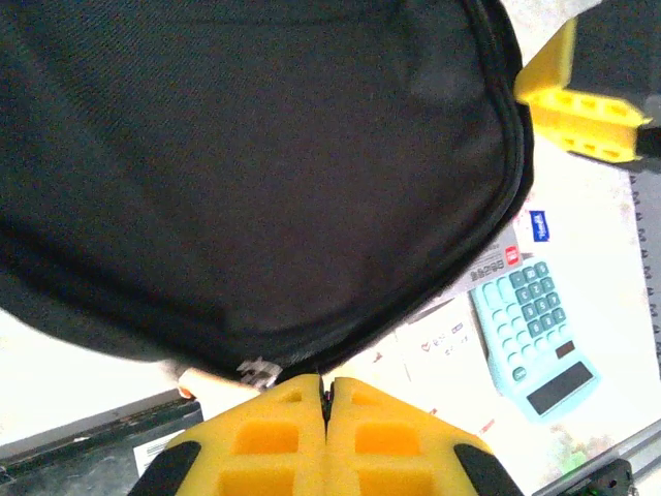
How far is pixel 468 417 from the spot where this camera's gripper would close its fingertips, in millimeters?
326

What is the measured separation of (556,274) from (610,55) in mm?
341

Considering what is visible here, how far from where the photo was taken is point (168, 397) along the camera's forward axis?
0.825 feet

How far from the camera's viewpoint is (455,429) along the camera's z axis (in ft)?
0.23

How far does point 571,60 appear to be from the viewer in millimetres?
183

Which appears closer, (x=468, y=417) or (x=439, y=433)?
(x=439, y=433)

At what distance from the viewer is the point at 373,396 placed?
8.2 centimetres

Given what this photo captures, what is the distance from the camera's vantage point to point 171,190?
0.730 ft

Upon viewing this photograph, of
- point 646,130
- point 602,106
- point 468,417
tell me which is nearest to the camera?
point 602,106

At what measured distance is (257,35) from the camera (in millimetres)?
263

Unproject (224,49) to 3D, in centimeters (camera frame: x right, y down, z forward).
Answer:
(-6.2, -12.7, 25.3)

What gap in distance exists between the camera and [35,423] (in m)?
0.22

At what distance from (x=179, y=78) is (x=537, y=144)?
41.2cm

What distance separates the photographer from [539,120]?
0.763 feet

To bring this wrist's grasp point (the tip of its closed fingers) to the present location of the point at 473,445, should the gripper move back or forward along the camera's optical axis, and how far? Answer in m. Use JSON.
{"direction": "back", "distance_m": 0.030}

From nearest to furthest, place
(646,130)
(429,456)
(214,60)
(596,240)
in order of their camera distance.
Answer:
(429,456) → (646,130) → (214,60) → (596,240)

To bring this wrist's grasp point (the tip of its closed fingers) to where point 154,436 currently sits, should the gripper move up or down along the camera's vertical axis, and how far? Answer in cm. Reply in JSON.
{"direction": "down", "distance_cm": 7.4}

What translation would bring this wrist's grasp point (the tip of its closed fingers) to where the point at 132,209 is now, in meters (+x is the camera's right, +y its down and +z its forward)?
(-0.100, -0.056, 0.116)

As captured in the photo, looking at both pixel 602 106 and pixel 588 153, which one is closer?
pixel 602 106

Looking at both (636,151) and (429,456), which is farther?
(636,151)

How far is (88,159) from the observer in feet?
0.67

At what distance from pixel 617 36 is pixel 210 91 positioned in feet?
0.68

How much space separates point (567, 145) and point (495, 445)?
28.8 centimetres

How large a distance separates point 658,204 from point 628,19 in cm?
58.3

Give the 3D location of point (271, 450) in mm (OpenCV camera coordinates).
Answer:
(-10, 36, 74)

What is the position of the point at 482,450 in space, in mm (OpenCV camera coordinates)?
(25, 31, 63)

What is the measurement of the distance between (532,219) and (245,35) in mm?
322
